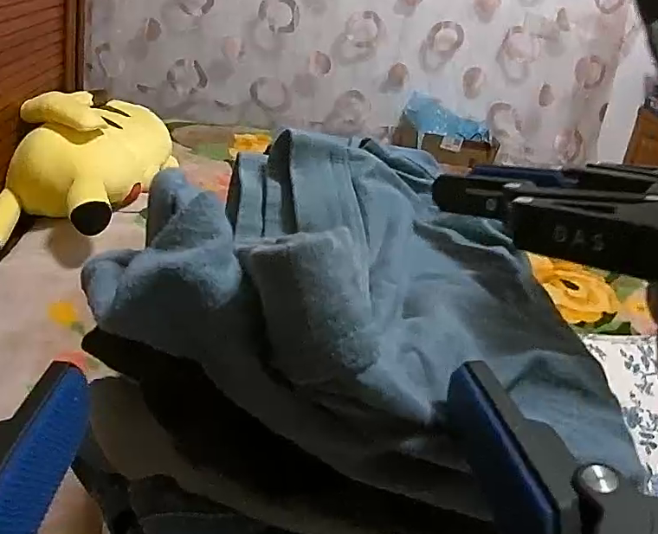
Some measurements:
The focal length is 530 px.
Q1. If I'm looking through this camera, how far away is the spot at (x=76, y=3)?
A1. About 0.89 m.

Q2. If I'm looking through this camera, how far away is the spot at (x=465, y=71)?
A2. About 1.88 m.

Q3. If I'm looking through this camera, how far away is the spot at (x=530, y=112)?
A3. About 1.95 m.

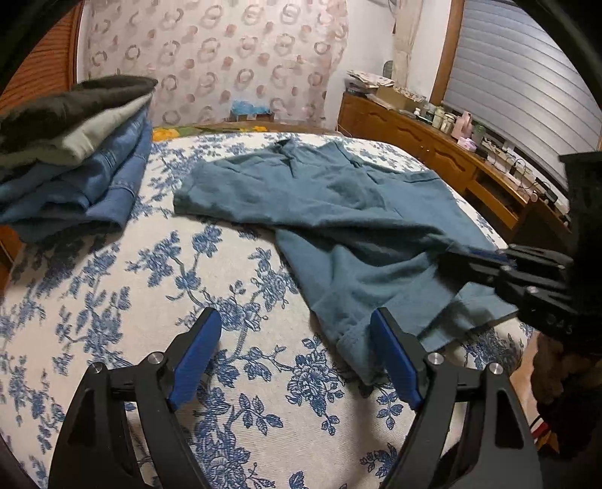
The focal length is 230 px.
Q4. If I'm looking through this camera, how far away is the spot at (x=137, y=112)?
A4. About 0.18 m.

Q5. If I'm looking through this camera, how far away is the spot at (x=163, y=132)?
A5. About 0.99 m.

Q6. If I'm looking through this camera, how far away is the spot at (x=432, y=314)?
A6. About 0.12 m.

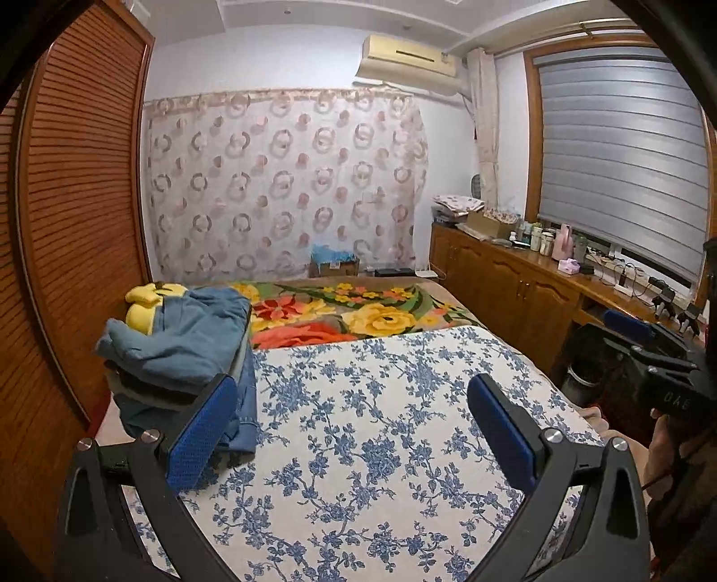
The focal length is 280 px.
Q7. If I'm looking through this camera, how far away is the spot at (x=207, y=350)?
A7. About 0.26 m.

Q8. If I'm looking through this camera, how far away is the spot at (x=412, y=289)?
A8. About 1.52 m.

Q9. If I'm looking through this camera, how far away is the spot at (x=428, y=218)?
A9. About 2.23 m.

